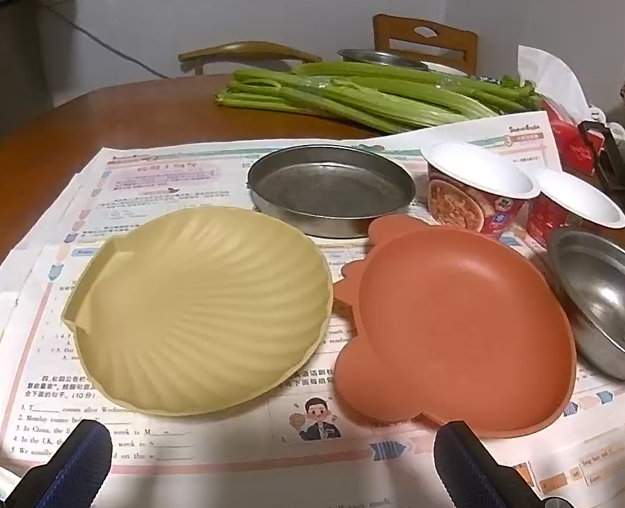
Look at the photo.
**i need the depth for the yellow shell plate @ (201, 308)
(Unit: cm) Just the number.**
21.8

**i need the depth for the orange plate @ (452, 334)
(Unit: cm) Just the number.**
22.0

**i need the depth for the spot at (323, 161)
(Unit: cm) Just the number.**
38.6

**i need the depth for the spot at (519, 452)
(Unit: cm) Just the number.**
16.5

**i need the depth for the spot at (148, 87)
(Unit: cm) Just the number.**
65.0

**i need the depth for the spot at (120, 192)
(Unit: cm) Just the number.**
33.0

